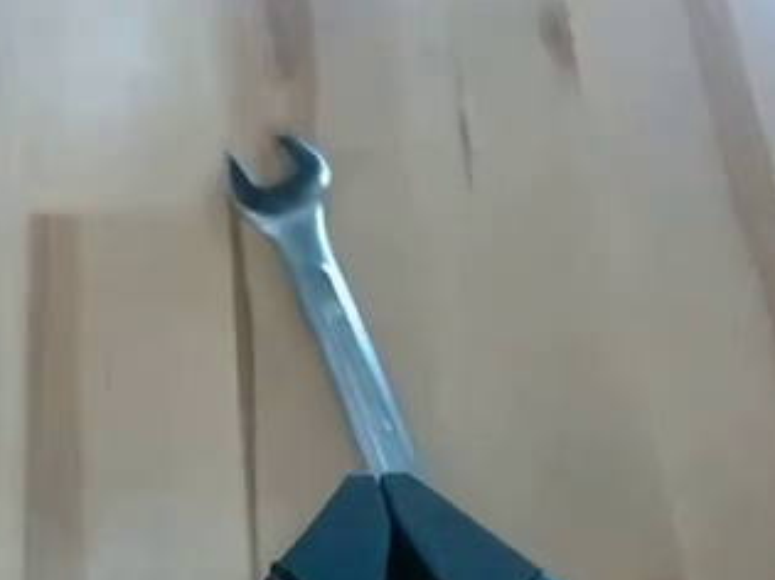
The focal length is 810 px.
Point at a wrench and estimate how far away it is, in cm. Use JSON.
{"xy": [281, 207], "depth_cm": 18.0}
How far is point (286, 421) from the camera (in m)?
0.167
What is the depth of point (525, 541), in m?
0.165
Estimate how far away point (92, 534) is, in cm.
15.8
